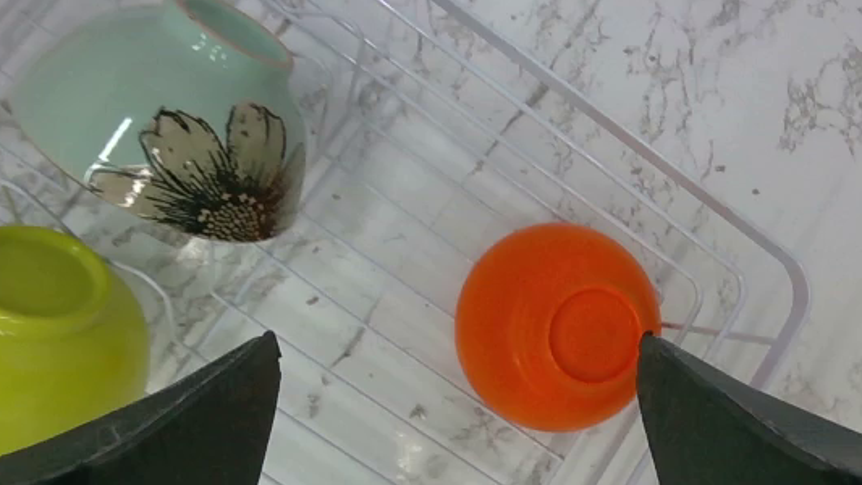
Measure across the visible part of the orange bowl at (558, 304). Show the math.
Actual size: about 10.5 cm
Edge pixels: (517, 423), (592, 230)
Size in the image = sqrt((592 - 517)^2 + (423 - 230)^2) = 207 px
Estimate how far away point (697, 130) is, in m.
0.39
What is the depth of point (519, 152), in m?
0.37
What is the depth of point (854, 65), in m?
0.41
